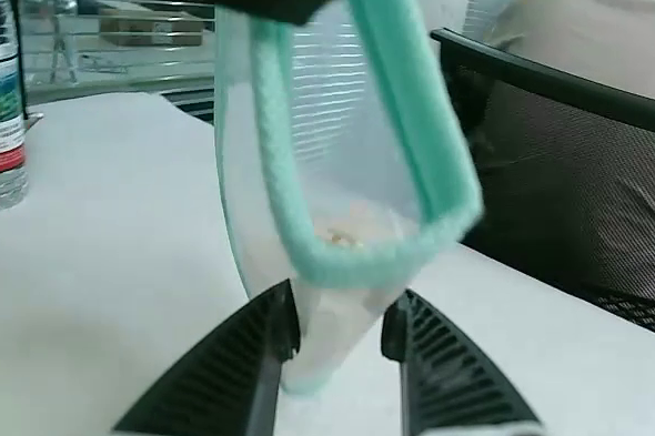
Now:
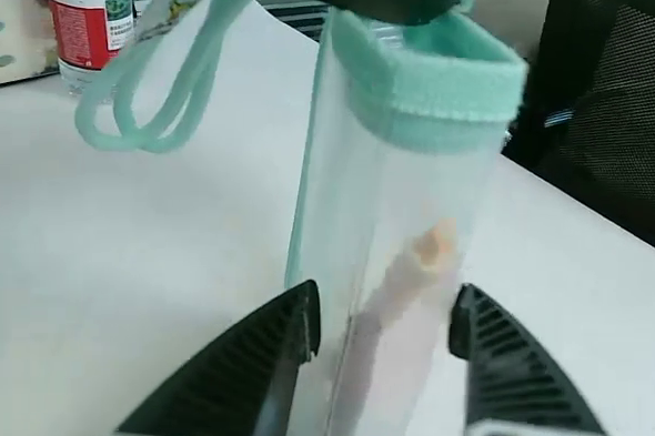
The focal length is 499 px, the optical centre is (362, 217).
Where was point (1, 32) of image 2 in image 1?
out of view
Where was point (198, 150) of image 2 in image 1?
[82, 258]
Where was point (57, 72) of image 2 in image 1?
out of view
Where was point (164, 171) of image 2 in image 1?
[43, 285]
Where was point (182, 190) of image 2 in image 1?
[64, 303]
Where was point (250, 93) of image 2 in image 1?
[141, 194]
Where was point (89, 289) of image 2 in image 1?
out of view
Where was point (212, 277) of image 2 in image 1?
[99, 396]
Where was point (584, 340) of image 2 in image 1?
hidden
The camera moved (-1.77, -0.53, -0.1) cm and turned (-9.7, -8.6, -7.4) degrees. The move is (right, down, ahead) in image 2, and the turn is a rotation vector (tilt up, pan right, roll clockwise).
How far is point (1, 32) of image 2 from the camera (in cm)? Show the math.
Match in image 1: out of view, so can't triangulate
Estimated depth ≈ 40.4 cm
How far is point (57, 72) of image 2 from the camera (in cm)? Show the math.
Match in image 1: out of view, so can't triangulate
Estimated depth ≈ 46.4 cm
